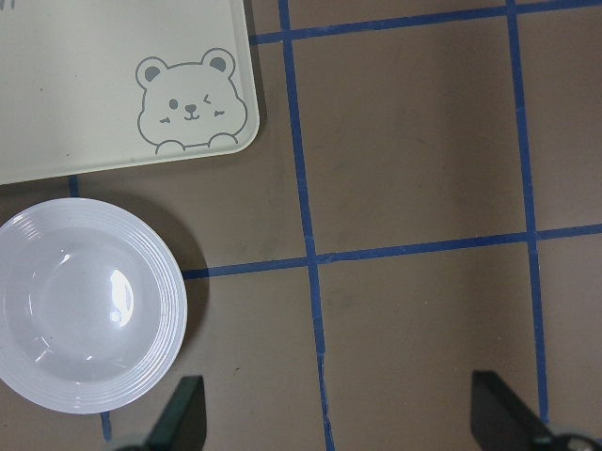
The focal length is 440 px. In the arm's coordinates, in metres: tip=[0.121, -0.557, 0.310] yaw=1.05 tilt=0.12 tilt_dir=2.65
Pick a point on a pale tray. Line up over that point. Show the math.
Pale tray: pixel (94, 93)
Where the gripper would land: (316, 280)
Error right in the image ~ -0.229 m
Error up in the image ~ 0.205 m
Image right, in the arm's axes = (cos(yaw), sin(yaw)) = (cos(1.05), sin(1.05)) = (0.498, 0.867)
Image up, in the arm's axes = (-sin(yaw), cos(yaw)) = (-0.867, 0.498)
Move = error right * image right + error up * image up = -0.229 * (0.498, 0.867) + 0.205 * (-0.867, 0.498) = (-0.292, -0.096) m
Goal = tip + move = (0.121, -0.557) + (-0.292, -0.096) = (-0.171, -0.653) m
Length of the move = sqrt((-0.292)**2 + (-0.096)**2) = 0.307 m
Lined up before moving (within 0.02 m)? 0.307 >= 0.02, so no
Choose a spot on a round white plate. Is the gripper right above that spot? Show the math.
Round white plate: pixel (170, 310)
Where the gripper would land: (316, 280)
Error right in the image ~ -0.152 m
Error up in the image ~ -0.024 m
Image right, in the arm's axes = (cos(yaw), sin(yaw)) = (cos(1.05), sin(1.05)) = (0.498, 0.867)
Image up, in the arm's axes = (-sin(yaw), cos(yaw)) = (-0.867, 0.498)
Move = error right * image right + error up * image up = -0.152 * (0.498, 0.867) + (-0.024) * (-0.867, 0.498) = (-0.055, -0.144) m
Goal = tip + move = (0.121, -0.557) + (-0.055, -0.144) = (0.066, -0.701) m
Length of the move = sqrt((-0.055)**2 + (-0.144)**2) = 0.154 m
Lined up (within 0.02 m)? 0.154 >= 0.02, so no
